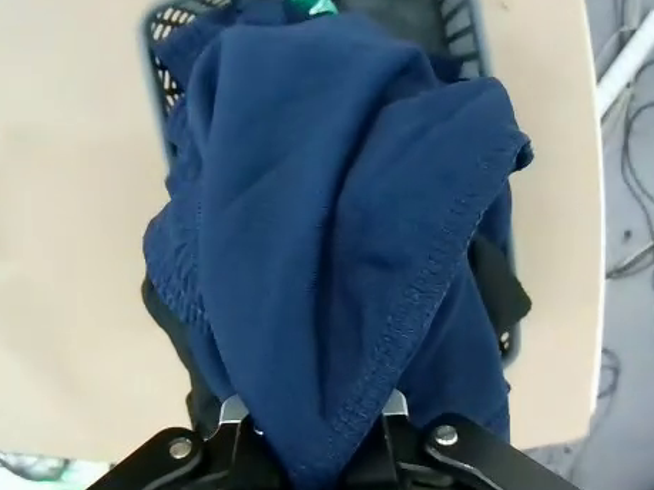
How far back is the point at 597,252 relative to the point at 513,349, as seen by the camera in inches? 3
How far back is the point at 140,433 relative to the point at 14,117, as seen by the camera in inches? 4
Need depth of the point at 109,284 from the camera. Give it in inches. 21
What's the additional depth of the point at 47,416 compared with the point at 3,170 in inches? 4
